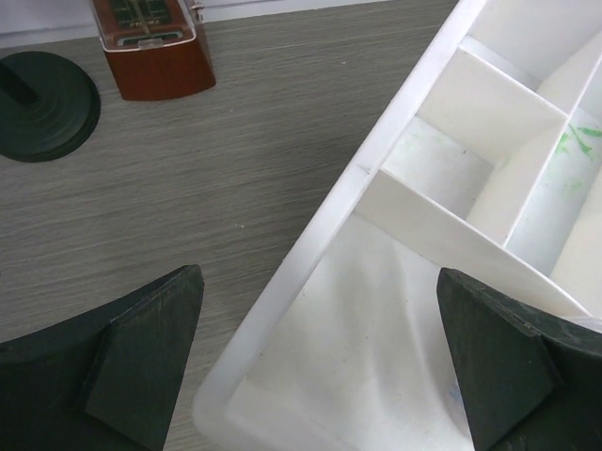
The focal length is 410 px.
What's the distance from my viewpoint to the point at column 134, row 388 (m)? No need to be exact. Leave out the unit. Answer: 0.10
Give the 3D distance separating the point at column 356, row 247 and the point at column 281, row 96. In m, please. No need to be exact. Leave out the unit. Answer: 0.29
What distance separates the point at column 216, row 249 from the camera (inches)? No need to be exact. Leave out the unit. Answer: 15
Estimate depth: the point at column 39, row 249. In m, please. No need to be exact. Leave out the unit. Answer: 0.38
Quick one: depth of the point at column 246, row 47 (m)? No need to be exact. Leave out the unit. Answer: 0.44
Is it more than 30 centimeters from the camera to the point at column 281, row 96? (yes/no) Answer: Yes
